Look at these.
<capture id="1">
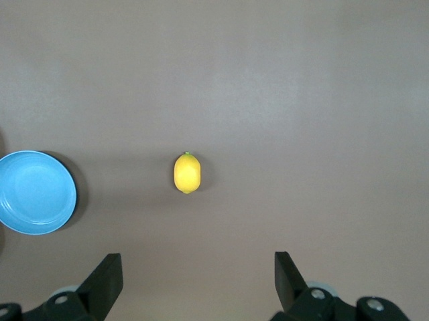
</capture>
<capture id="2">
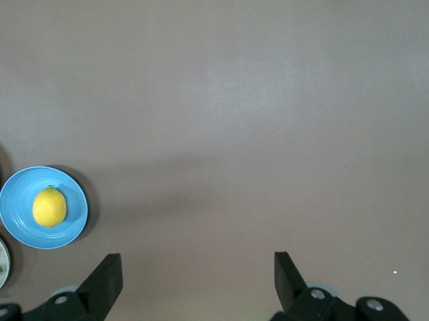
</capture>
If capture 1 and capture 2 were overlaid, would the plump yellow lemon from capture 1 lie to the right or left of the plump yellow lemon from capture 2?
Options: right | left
right
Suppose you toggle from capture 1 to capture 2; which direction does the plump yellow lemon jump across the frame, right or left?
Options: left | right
left
